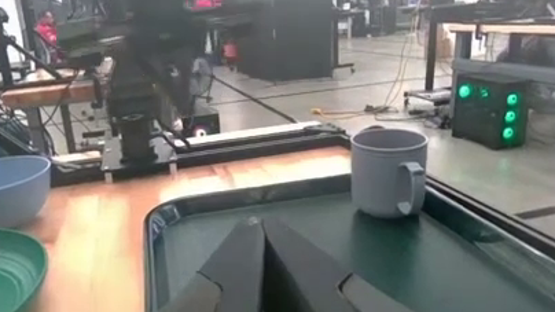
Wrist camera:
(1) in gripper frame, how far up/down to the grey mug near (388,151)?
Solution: 0.11 meters down
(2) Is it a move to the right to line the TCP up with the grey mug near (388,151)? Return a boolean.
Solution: true
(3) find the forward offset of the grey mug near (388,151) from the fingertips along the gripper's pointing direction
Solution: 0.39 meters
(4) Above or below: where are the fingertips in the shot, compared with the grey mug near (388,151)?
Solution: below
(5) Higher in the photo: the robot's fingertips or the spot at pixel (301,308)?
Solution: the robot's fingertips
